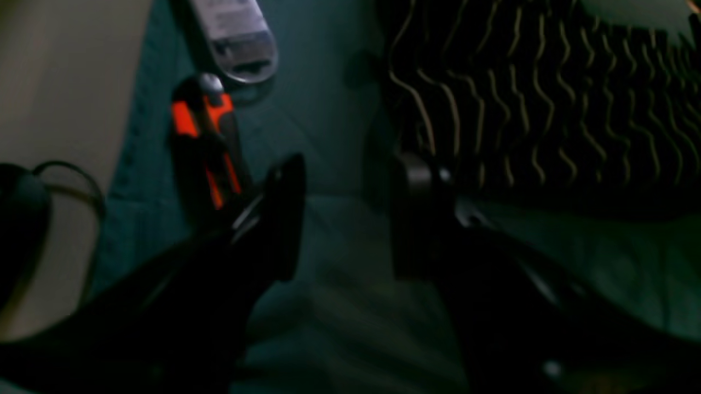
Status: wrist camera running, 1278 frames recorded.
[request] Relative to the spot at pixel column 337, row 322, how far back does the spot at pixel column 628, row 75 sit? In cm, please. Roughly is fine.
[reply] approx. 8cm
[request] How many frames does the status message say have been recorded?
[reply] 1278 frames
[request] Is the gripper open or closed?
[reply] Open
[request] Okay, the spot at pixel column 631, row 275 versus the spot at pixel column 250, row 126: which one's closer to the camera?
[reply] the spot at pixel column 250, row 126
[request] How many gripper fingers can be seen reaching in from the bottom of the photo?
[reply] Two
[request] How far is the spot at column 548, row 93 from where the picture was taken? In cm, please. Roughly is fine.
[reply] approx. 28cm
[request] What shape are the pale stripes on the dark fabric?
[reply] They are thin, wavy lines.
